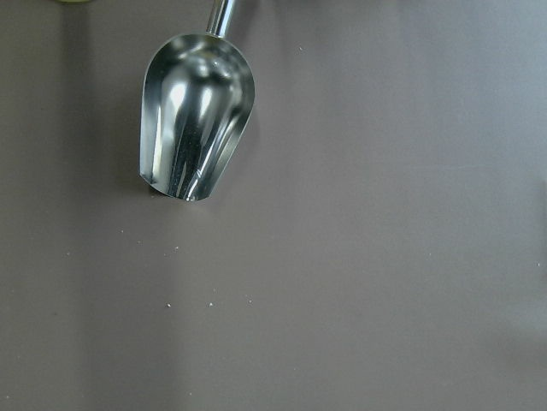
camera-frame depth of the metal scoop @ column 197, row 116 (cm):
36.0
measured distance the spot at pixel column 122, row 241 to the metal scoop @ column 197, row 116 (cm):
13.9
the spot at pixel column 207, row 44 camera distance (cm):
33.9
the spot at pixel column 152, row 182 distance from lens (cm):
36.0
